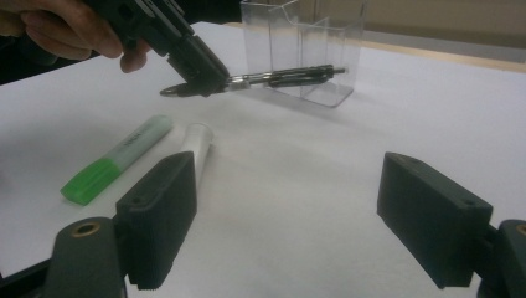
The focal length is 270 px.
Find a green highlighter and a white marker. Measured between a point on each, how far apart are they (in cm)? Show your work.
Green highlighter: at (117, 159), depth ≈ 23.7 cm
White marker: at (197, 144), depth ≈ 23.2 cm
Gap in the image plane ≈ 7.4 cm
Depth gap = 23.7 − 23.2 = 0.5 cm
Distance = √(gap in the image plane² + depth gap²) = √(7.4² + 0.5²) = 7.4 cm
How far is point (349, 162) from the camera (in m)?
0.23
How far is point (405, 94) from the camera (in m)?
0.32
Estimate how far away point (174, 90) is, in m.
0.22
